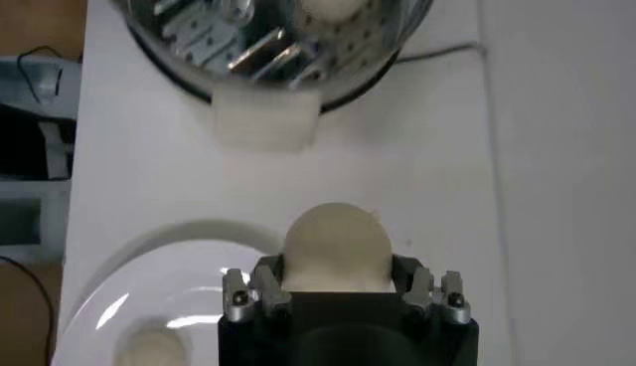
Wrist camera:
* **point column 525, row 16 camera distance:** 18 inches
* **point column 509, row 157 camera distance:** 19 inches
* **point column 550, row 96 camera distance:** 16 inches
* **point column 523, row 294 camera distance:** 18 inches
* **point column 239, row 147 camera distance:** 18 inches
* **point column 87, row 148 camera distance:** 17 inches
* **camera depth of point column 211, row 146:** 18 inches
